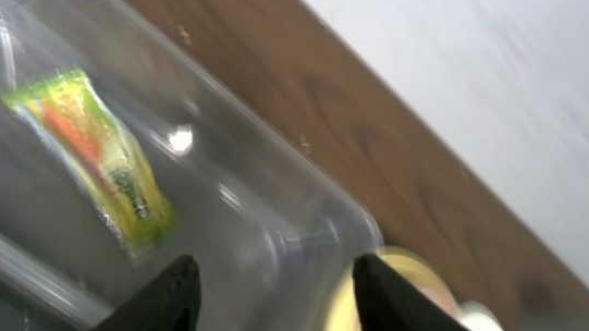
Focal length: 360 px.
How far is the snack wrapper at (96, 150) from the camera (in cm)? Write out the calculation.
Actual span ≈ 13.7 cm
Edges: (39, 81), (164, 232)
Span in the image = √((164 − 39)² + (232 − 81)²) = 196 px
Depth = focal length × actual span ÷ span in the image = 360 × 13.7 ÷ 196 = 25.2 cm
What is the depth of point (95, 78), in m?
0.27
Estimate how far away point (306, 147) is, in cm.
36.0
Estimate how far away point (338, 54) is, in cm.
43.1
